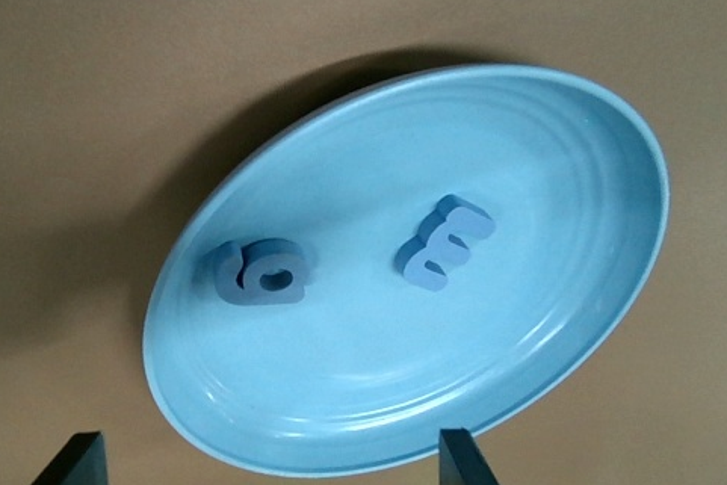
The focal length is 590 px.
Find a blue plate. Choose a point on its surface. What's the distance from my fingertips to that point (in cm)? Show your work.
Where the fingertips would meet: pixel (274, 440), depth ≈ 16.4 cm
Blue plate: pixel (552, 163), depth ≈ 20.9 cm
Ahead = object depth - fingertip depth = 20.9 - 16.4 = 4.5 cm
Right of the fingertips ≈ 9.7 cm
Down from the fingertips ≈ -8.3 cm
Total distance = sqrt(ahead^2 + right^2 + down^2) = sqrt(4.5^2 + 9.7^2 + (-8.3)^2) = 13.5 cm
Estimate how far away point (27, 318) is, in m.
0.196
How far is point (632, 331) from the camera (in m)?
0.305
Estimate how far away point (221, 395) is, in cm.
22.7
